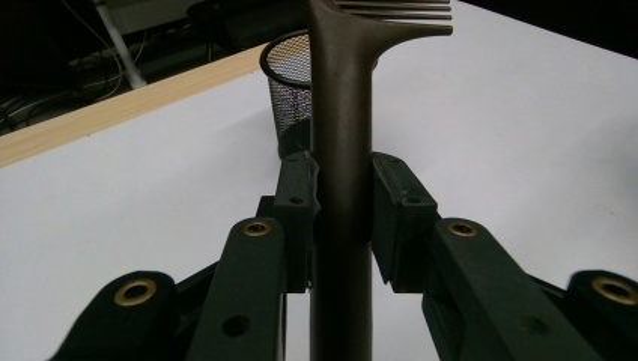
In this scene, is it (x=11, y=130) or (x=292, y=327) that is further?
(x=11, y=130)

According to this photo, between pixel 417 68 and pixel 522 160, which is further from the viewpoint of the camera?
pixel 417 68

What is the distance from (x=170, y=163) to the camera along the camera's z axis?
12.40 inches

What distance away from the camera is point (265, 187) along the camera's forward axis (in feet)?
0.955

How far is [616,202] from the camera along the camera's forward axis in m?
0.270

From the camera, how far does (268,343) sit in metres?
0.047

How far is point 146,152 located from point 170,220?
0.316 ft

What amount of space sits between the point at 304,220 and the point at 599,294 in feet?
0.183

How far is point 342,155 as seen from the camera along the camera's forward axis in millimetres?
87

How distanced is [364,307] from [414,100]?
0.323m

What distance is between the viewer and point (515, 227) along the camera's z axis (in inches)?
10.07

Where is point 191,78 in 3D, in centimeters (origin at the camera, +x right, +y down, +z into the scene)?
(-17.6, -14.1, 45.1)

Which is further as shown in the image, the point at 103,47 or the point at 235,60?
the point at 103,47

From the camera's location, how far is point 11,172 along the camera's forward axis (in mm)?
312

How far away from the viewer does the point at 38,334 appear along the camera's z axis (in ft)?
0.694

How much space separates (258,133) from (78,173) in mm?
174

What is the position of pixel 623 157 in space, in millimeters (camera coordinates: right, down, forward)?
(284, -22, 303)

